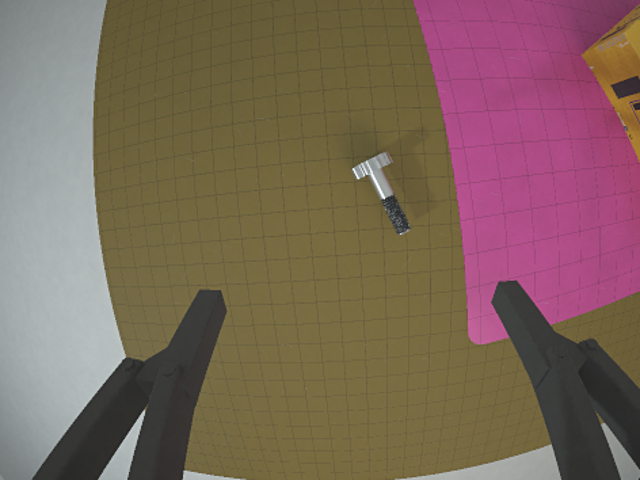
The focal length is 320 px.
Query: Has the spot at column 288, row 170 got more than 13 cm of space between it and the camera?
Result: Yes.
Query: From where this photo was taken, how far away is the bolt @ column 384, row 189?
Result: 20.8 cm.
Query: Looking at this photo, what's the depth of the spot at column 532, row 479?
Result: 104.5 cm.
Query: Is the camera closer to the spot at column 213, row 477 than to the spot at column 69, row 110?
Result: No.
Query: What's the distance from my viewpoint to the spot at column 79, row 294?
Result: 105.5 cm.
Query: Compute the norm of the vector from the bolt @ column 384, row 189 to the spot at column 213, row 477.
Result: 156.8 cm.
Query: Out of the spot at column 415, row 254 and the spot at column 110, row 360, which is closer in?
Result: The spot at column 415, row 254.
Query: The spot at column 532, row 479 and the spot at column 69, row 110: distance?
Result: 271.2 cm.
